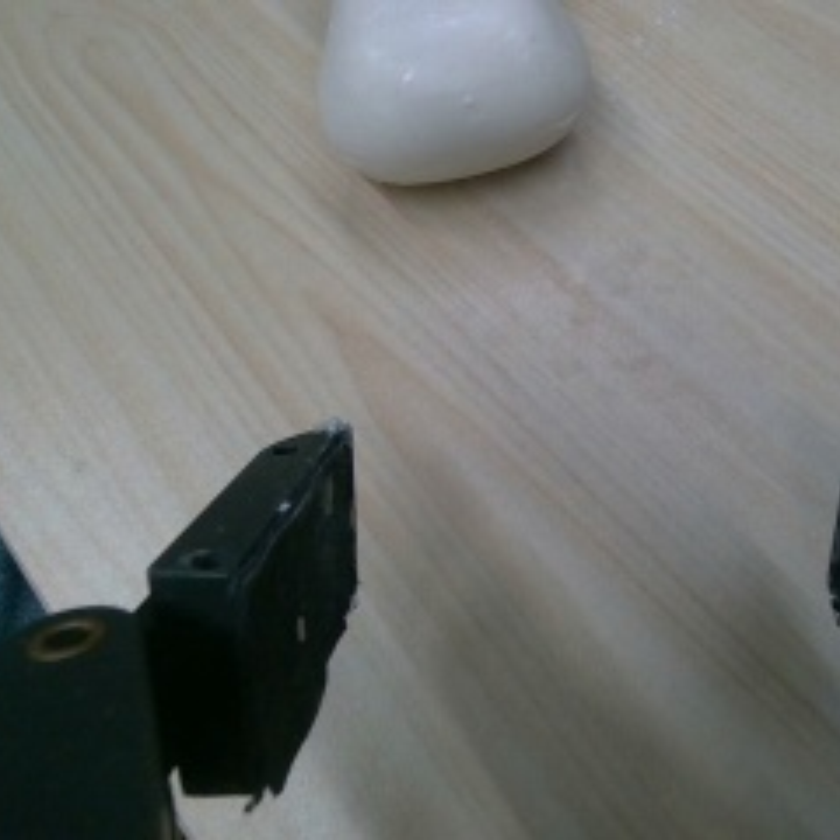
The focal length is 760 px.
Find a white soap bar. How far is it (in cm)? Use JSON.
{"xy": [453, 75], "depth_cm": 13.3}
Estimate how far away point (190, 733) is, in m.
0.067
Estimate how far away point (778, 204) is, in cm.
14.8
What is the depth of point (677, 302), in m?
0.142
